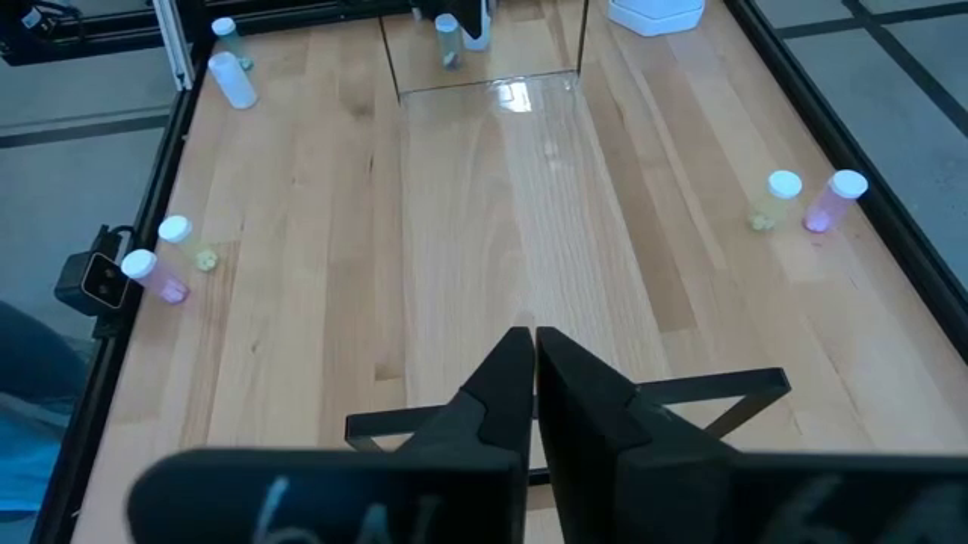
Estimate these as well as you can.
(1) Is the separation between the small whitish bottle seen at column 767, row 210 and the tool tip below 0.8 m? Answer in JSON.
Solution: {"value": true}
